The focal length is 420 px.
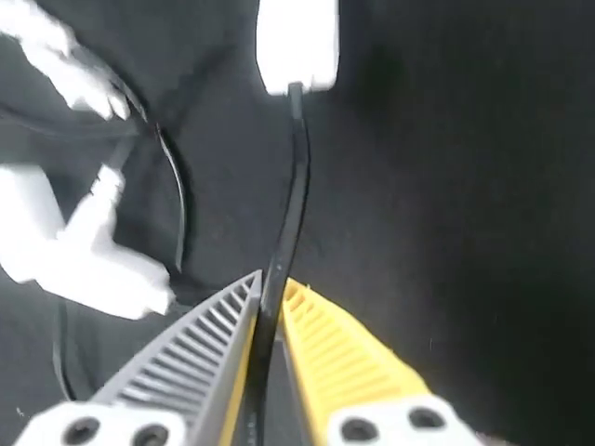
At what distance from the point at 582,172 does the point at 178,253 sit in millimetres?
183

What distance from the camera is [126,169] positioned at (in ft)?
0.677

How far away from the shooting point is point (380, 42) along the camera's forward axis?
0.184 m

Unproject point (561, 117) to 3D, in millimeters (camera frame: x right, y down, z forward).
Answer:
(115, -42, 177)

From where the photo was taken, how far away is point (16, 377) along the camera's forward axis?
0.230 m

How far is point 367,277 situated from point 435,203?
4.5 cm

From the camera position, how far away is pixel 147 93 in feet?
0.659

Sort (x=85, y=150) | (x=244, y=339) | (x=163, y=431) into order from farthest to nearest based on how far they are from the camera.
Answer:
(x=85, y=150) > (x=244, y=339) > (x=163, y=431)

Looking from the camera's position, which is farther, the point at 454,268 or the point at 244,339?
the point at 454,268

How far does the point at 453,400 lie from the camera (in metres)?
0.198

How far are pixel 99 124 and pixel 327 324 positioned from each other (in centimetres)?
16.0

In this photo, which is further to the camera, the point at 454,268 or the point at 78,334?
the point at 78,334

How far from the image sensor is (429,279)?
0.631 feet

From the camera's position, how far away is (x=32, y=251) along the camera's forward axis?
18.9 centimetres

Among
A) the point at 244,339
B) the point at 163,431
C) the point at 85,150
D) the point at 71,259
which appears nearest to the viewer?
the point at 163,431

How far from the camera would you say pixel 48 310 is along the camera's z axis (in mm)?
222

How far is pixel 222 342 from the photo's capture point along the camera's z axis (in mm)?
97

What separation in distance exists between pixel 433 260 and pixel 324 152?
69mm

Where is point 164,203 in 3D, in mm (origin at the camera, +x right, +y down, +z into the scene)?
(-60, -7, 206)

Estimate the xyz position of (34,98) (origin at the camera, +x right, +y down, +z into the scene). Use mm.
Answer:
(-125, -59, 209)

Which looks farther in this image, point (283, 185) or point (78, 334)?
point (78, 334)

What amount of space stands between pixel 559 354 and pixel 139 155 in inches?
8.40

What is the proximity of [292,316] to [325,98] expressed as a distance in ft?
0.370
